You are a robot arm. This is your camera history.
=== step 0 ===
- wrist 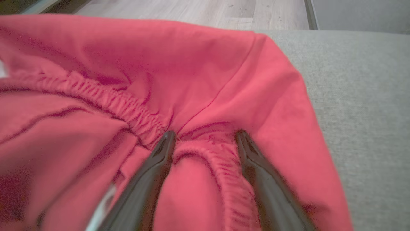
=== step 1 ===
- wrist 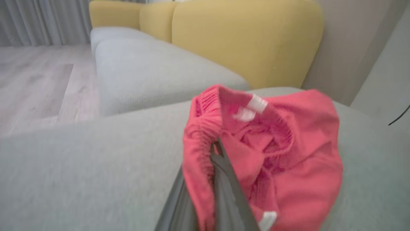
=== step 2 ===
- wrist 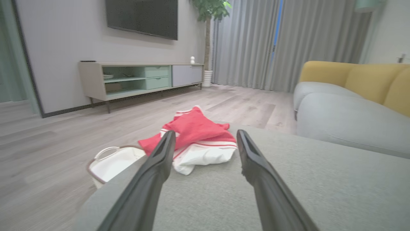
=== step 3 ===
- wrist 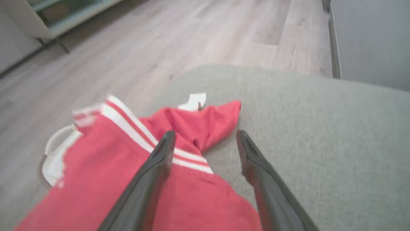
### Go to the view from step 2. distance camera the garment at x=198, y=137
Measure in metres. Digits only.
0.324

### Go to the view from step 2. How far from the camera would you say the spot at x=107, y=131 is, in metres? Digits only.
1.277

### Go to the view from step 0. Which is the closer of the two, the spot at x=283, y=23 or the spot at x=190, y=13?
spot at x=283, y=23

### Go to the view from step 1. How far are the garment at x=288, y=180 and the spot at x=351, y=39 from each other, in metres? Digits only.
0.809

